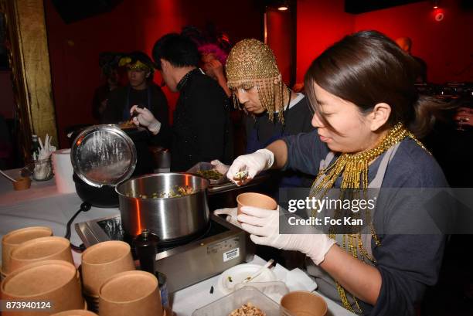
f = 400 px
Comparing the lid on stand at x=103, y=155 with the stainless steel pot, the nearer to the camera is the stainless steel pot.
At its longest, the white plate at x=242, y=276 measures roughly 13.6 centimetres.
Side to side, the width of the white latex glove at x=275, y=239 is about 8.5 centimetres.
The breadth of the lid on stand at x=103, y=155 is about 21.4 centimetres.
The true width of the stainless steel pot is 21.0 centimetres.
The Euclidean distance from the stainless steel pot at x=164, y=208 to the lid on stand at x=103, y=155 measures 47.4 centimetres.
